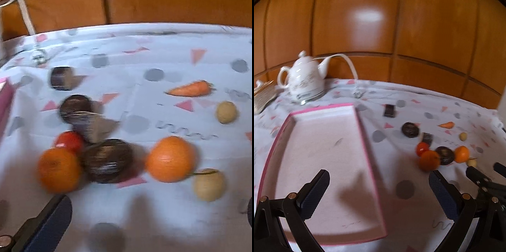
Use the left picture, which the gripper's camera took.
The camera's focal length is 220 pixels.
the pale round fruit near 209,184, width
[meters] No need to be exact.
Probably around 0.03 m.
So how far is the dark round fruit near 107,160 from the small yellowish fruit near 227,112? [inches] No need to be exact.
6 in
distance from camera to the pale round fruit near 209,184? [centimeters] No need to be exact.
Approximately 17 cm.
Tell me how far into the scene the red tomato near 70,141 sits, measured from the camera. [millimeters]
Maybe 198 mm.
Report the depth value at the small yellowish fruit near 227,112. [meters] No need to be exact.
0.24 m or so.
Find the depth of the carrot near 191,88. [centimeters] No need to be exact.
The camera is 28 cm from the carrot near 191,88.
